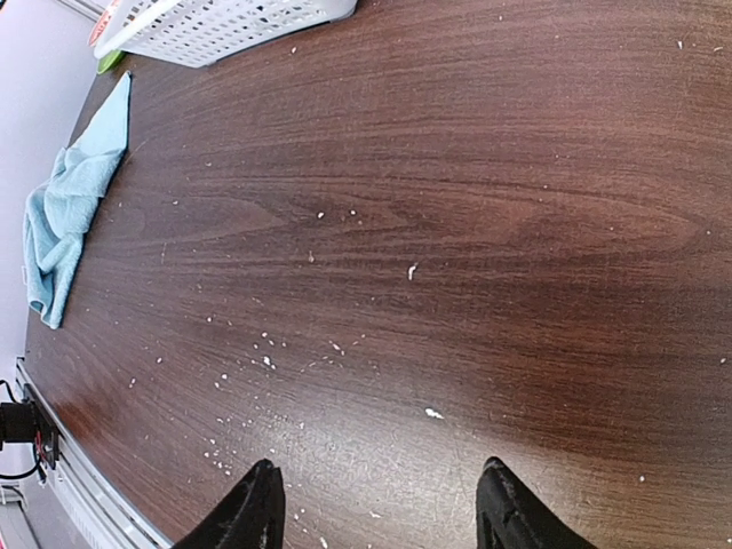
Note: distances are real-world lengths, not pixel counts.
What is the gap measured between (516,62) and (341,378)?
19.4cm

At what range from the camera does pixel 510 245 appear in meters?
0.168

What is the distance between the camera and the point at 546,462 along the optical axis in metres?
0.142

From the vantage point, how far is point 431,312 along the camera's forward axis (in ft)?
0.589

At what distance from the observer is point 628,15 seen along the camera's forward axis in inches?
5.96

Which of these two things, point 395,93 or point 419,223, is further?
point 395,93

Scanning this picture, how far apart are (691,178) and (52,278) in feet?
2.212

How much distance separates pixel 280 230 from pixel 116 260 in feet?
0.761

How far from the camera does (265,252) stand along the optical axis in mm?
235

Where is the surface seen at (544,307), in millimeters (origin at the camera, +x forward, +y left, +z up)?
(156, -75, -15)

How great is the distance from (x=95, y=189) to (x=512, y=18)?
0.443 metres

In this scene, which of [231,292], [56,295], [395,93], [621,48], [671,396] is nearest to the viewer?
[671,396]

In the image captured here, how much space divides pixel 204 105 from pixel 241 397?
0.256 m

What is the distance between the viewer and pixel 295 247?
0.737 feet

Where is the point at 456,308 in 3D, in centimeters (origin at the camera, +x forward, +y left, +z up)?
(17.4, -3.9, -1.6)

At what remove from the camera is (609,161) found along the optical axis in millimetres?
151

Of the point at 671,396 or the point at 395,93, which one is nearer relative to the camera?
the point at 671,396

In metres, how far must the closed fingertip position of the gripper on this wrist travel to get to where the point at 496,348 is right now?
0.091

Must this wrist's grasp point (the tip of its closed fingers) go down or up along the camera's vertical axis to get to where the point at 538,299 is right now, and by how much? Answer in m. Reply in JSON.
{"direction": "up", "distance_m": 0.043}

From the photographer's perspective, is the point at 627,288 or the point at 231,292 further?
the point at 231,292

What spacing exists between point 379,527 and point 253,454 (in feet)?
0.297

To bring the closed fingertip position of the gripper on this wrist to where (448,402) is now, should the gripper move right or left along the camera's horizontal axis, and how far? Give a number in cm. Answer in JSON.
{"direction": "right", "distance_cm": 3.3}

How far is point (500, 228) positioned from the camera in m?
0.171

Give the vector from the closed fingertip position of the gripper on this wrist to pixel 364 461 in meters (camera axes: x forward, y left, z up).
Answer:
(0.088, 0.005, -0.041)

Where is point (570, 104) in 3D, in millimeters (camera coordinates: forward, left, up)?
(163, -98, 83)

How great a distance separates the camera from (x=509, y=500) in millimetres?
69

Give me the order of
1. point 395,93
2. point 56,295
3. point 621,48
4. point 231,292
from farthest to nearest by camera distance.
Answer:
point 56,295 > point 231,292 > point 395,93 > point 621,48
